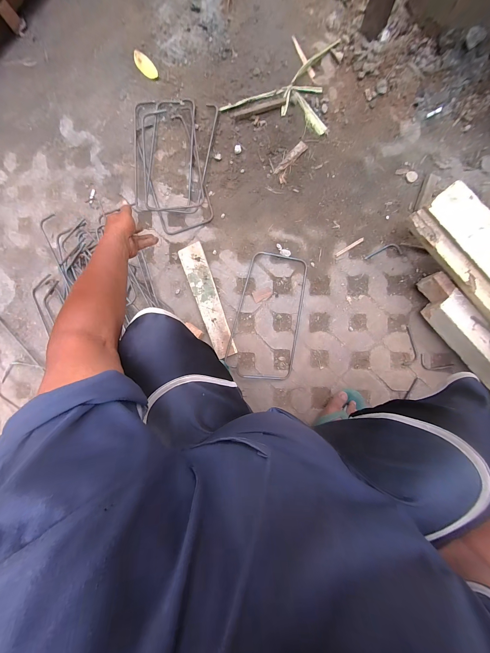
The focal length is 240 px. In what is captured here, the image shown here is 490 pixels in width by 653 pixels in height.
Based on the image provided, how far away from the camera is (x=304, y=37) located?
69.2 cm

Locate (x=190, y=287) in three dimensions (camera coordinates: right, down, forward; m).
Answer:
(-0.161, -0.116, 0.706)

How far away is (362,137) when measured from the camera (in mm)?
674

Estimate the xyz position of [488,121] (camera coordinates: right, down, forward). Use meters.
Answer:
(0.649, -0.546, 0.631)

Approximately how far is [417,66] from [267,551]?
1089 millimetres

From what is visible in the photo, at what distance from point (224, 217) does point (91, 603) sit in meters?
0.76

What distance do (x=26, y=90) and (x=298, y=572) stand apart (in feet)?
4.41

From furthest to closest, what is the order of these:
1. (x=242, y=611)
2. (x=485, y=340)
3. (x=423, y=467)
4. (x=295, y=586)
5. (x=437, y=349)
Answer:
(x=437, y=349) > (x=485, y=340) > (x=423, y=467) > (x=295, y=586) > (x=242, y=611)

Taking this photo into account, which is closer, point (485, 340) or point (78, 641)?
point (78, 641)

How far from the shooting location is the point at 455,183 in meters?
0.51

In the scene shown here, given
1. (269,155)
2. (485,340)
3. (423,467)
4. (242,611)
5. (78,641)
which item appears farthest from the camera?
(269,155)

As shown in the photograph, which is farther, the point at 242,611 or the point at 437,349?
the point at 437,349

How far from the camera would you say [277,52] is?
2.304ft

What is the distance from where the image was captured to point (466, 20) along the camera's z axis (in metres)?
0.59

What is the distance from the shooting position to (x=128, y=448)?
202 mm

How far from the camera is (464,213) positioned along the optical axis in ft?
1.67

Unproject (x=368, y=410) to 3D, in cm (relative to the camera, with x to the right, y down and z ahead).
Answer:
(21.0, 14.3, 40.3)

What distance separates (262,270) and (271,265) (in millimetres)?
29

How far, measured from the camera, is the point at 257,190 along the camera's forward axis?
2.328 ft

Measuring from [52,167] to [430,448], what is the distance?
3.886 feet

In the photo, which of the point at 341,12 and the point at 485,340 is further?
the point at 341,12

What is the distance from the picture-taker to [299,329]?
0.69m

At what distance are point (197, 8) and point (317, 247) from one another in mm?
824
